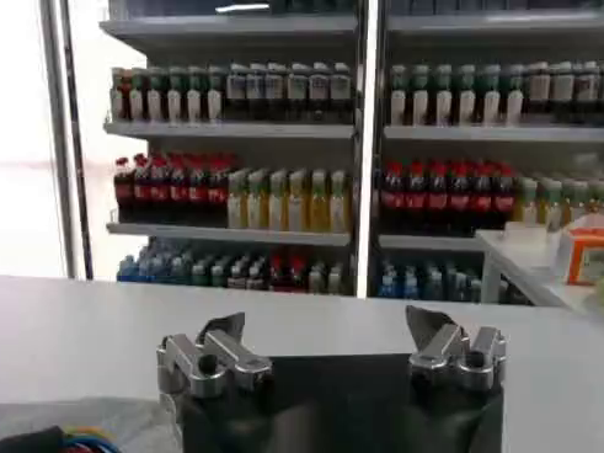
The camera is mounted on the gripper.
The distance between the camera and the point at <172, 270> comes out to 1.38 m.
The point at <513, 426> and the point at <329, 143> are 1.17 m apart.
The point at <329, 143> and the point at <513, 426> differ in depth, and the closer of them is the point at <513, 426>.
